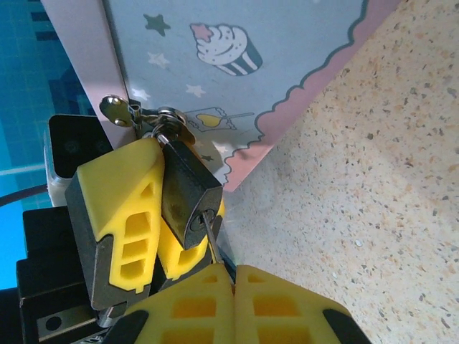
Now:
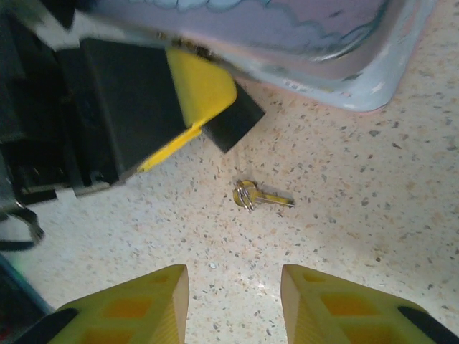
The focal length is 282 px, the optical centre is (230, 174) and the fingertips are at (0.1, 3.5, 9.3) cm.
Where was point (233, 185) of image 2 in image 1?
[351, 147]
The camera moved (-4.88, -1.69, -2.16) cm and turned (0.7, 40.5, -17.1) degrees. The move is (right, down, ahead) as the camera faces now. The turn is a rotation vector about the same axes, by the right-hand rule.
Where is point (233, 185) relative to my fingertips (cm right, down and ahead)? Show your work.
In image 1: (351, 147)
Lens distortion: small
With the camera's turn undone = (351, 147) rotated by (-0.7, -40.5, 17.1) degrees = (147, 157)
Disparity in x = 147 - 233 = -86 px
Pixels from centre = 147 - 230 = -83 px
Depth = (focal length * move right - pixels from centre * move ahead) / disparity = (282 * (-4.88) - (-83) * (-2.16)) / (-86) = (-1376.16 - 179.28) / (-86) = -1555.44 / (-86) = 18.1 cm
Right of the camera = (x - centre x) * depth / focal length = (233 - 230) * 18.1 / 282 = 0.2 cm
Down from the camera = (y - centre y) * depth / focal length = (185 - 174) * 18.1 / 282 = 0.7 cm
Offset = (right, down, depth) - fingertips = (0.2, 0.7, 18.1) - (0.1, 3.5, 9.3) = (0.1, -2.8, 8.8) cm
Between the fingers? no
